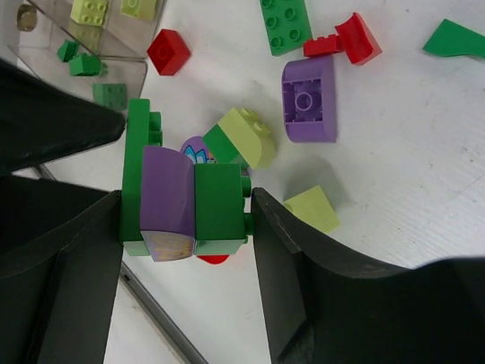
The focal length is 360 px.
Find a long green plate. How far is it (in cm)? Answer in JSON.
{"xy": [283, 4], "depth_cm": 26.4}
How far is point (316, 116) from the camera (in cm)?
25.1
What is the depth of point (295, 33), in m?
0.26
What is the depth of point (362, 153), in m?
0.25
